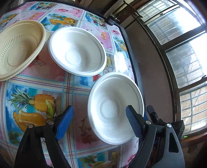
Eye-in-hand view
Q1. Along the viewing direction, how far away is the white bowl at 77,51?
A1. ~18.5 cm

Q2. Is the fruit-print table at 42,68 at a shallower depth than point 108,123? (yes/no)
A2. Yes

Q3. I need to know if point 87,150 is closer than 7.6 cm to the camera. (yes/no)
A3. No

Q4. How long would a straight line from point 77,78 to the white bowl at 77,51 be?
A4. ~7.1 cm

